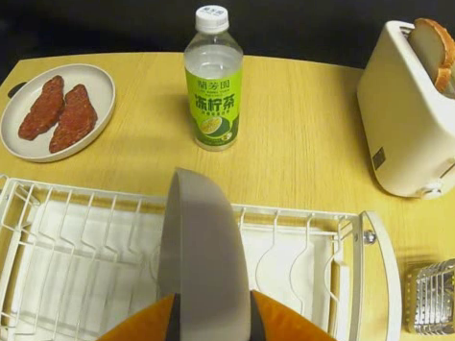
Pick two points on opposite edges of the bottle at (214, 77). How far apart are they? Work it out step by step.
True size ≈ 5.5 cm
Edge pixels: (185, 77), (241, 77)
Size in pixels = 241 − 185 = 56 px
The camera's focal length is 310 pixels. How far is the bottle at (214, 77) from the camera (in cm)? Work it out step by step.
Distance = focal length × true size ÷ size in pixels = 310 × 5.5 ÷ 56 = 30.4 cm
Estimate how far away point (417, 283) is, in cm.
28.9
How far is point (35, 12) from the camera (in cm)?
44.1
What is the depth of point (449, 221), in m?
0.347
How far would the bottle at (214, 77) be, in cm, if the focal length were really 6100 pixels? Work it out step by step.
Distance = focal length × true size ÷ size in pixels = 6100 × 5.5 ÷ 56 = 599.1 cm
